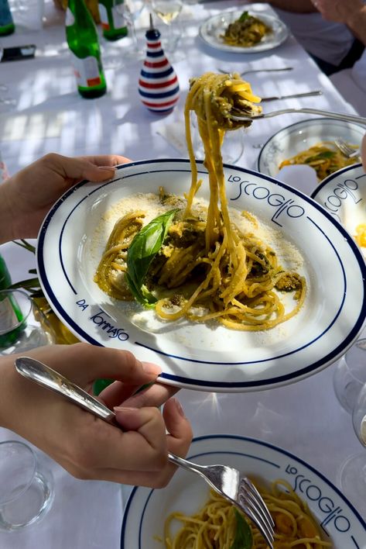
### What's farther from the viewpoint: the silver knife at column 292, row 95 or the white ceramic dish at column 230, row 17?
The white ceramic dish is deeper.

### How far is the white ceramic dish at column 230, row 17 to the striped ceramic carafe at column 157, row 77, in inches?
Just about 21.7 in.

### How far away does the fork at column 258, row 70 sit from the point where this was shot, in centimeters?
190.2 cm.

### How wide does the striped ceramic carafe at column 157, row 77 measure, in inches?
About 3.7 in, judging by the image.

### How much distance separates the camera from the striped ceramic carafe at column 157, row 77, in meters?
1.718 m from the camera.

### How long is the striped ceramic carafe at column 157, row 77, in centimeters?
I'd put the striped ceramic carafe at column 157, row 77 at 20.8 cm.

